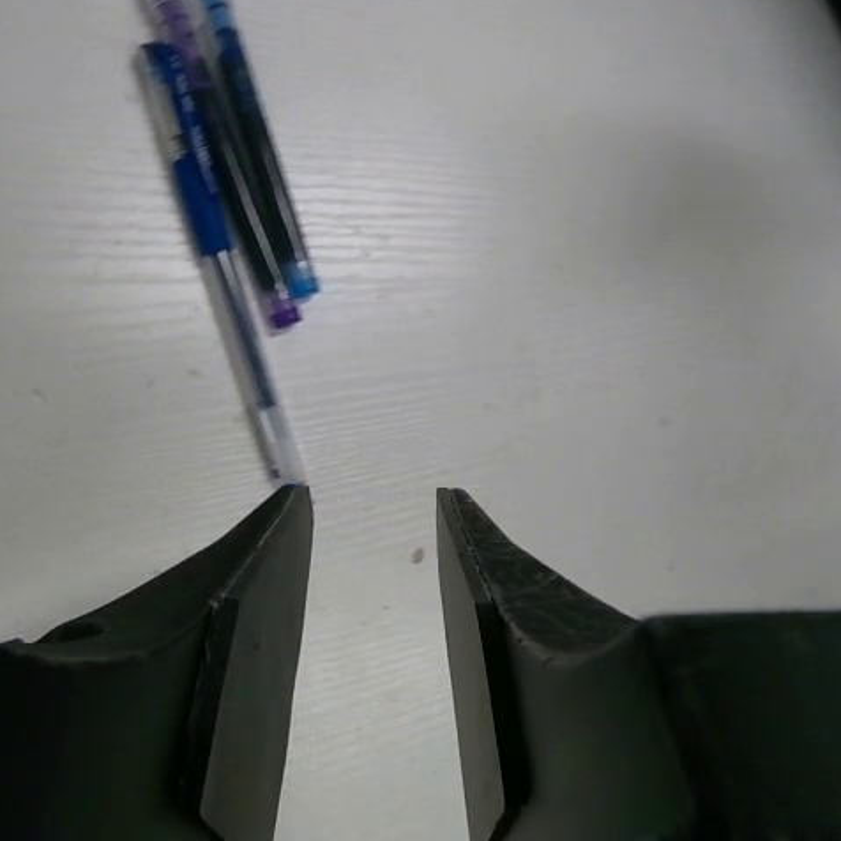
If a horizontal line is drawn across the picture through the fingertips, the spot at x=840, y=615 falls below it.
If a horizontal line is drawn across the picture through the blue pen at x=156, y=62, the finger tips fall below it.
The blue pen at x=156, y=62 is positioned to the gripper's left.
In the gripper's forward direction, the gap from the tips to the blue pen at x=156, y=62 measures 5.2 inches.
